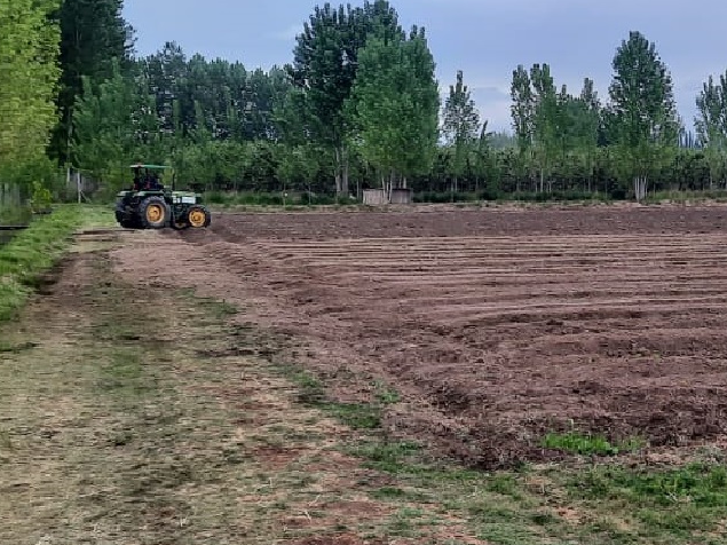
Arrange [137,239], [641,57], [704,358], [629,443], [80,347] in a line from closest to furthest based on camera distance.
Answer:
[629,443], [704,358], [80,347], [137,239], [641,57]

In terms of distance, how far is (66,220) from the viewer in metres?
36.9

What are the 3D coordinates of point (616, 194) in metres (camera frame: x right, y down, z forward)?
(18.46, -5.72, 67.20)

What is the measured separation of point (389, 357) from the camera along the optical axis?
1101 centimetres

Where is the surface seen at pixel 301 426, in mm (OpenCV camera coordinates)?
(-516, 1312, 8187)

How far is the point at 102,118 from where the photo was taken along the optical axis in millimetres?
50891

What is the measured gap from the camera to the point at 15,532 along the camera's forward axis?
6.05 meters

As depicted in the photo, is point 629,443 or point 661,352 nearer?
point 629,443

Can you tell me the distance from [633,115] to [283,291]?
53073 millimetres

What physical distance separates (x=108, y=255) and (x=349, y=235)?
8.82 meters

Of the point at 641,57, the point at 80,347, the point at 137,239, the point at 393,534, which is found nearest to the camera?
the point at 393,534

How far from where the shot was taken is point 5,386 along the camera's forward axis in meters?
10.1

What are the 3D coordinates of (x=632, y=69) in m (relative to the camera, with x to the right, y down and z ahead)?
(19.65, -14.87, 66.92)

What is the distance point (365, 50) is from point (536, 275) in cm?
4325

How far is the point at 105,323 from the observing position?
13966 millimetres

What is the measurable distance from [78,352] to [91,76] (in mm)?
49317

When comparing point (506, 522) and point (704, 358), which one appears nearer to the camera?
point (506, 522)

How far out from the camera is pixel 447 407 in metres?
8.82

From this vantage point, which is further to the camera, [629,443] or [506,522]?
[629,443]

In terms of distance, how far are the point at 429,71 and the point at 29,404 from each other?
54.6 metres

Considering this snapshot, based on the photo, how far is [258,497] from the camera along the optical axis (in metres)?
6.42

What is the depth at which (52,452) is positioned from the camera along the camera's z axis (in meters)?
7.73

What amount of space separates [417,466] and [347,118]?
185ft
